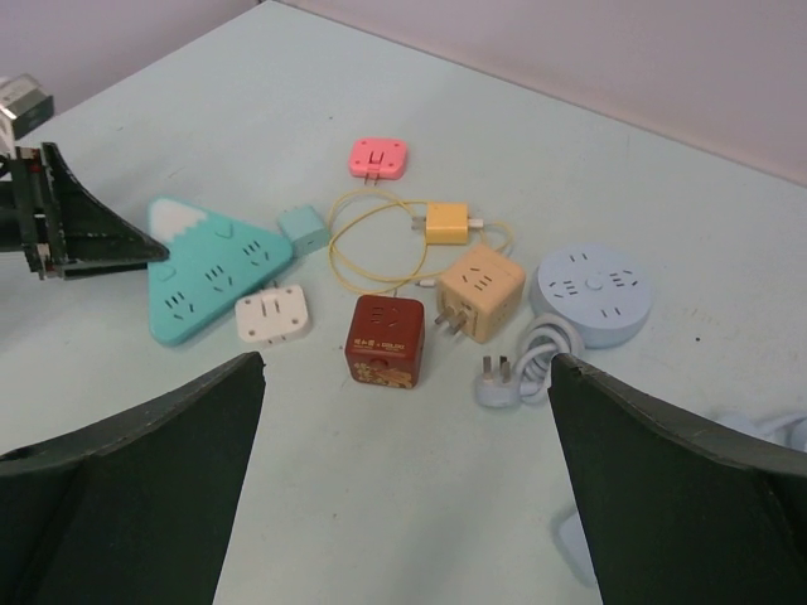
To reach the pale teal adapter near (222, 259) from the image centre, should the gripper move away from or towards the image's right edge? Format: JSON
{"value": "away from"}
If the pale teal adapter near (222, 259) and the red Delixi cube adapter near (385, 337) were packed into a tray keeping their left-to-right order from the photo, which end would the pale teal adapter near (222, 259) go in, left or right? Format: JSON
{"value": "left"}
